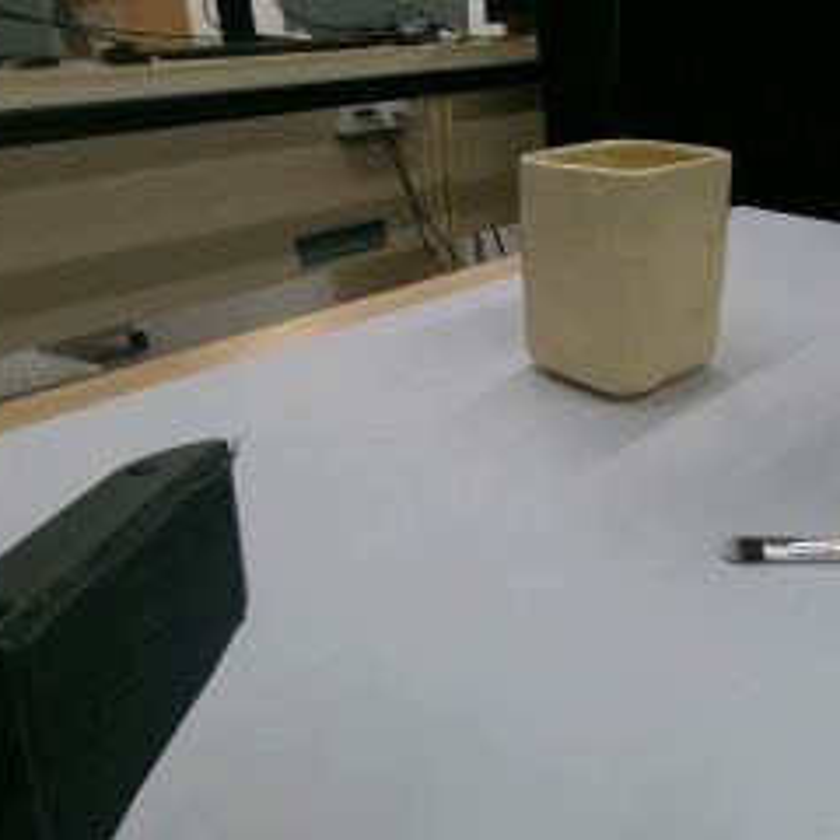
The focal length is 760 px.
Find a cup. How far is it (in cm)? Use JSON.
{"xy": [621, 197], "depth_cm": 32.1}
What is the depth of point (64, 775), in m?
0.060
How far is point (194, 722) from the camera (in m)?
0.210
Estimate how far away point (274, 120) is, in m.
1.434
